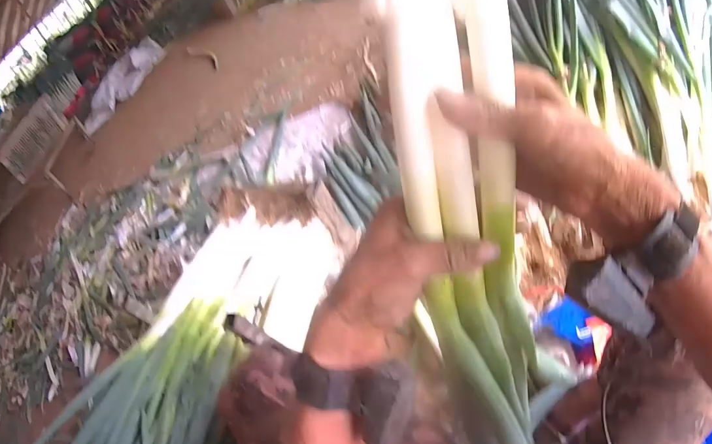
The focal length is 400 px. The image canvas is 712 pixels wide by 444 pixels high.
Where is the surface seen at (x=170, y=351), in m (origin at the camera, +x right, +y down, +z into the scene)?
(-0.315, 0.196, 0.588)

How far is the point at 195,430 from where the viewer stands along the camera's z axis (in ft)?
1.618

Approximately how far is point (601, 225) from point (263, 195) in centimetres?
73.4

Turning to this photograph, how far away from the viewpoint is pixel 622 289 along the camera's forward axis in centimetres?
20.8

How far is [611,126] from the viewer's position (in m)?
0.749

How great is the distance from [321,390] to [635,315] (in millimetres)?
230

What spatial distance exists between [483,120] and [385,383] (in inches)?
7.23

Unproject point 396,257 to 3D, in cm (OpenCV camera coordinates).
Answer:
(2.7, 2.3, 26.3)

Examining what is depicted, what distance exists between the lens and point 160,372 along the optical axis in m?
0.552

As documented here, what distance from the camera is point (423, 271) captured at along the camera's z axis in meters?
0.262

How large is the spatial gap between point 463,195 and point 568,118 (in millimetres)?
92

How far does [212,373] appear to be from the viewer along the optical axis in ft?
1.891

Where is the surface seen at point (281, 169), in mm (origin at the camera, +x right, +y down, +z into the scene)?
(-276, -194, 1456)

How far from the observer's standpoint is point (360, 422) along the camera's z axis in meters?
0.281

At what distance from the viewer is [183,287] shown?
0.758 metres

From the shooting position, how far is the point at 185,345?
0.604 m
